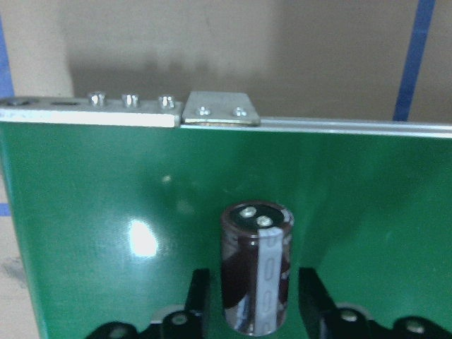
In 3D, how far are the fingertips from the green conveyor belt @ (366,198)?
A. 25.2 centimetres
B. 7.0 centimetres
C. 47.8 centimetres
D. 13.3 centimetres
B. 7.0 centimetres
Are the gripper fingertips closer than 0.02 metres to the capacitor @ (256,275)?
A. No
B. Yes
A. No
